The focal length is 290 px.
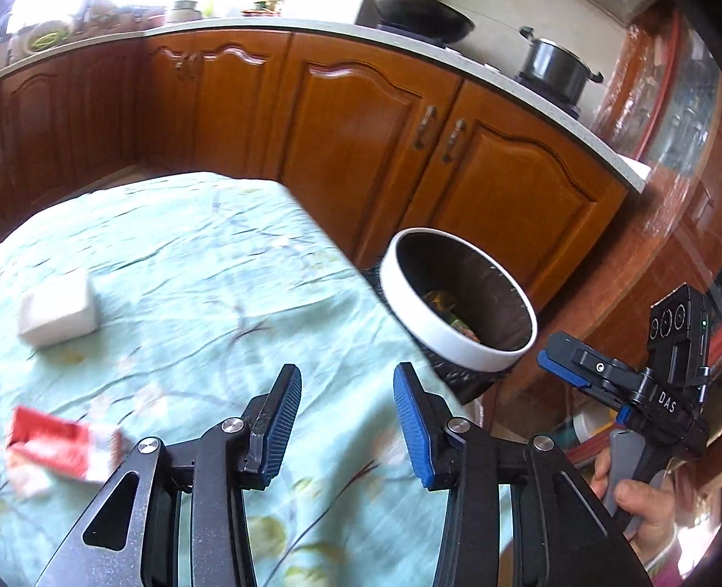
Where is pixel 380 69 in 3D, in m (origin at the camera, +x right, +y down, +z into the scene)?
(0.054, -0.512, 0.530)

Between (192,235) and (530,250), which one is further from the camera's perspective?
(530,250)

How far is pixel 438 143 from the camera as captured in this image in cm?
58.8

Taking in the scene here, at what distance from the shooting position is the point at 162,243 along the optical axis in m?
0.252

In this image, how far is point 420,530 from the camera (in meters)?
0.149

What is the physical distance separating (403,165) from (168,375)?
65.1cm

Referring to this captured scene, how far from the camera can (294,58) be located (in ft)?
1.888

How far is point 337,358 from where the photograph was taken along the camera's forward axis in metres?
0.230

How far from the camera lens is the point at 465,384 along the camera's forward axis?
0.260 meters

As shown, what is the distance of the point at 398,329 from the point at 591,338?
0.577 meters

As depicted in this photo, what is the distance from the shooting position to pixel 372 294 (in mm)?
296

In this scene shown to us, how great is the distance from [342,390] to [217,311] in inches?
4.71

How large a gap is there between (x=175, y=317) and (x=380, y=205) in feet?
2.045

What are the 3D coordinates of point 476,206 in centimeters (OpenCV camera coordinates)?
(27.5, -20.4, 63.7)

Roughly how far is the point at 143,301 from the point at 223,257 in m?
0.093

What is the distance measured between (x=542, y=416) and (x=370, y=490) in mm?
811

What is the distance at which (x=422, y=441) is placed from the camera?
0.246ft

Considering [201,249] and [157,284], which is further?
[201,249]

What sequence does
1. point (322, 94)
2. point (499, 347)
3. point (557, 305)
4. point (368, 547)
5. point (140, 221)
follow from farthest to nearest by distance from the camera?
point (557, 305), point (322, 94), point (499, 347), point (140, 221), point (368, 547)

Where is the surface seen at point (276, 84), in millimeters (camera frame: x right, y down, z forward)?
(-225, -581, 641)

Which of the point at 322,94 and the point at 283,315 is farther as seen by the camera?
the point at 322,94

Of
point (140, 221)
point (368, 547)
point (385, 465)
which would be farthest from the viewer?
point (140, 221)

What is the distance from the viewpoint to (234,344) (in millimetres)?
207
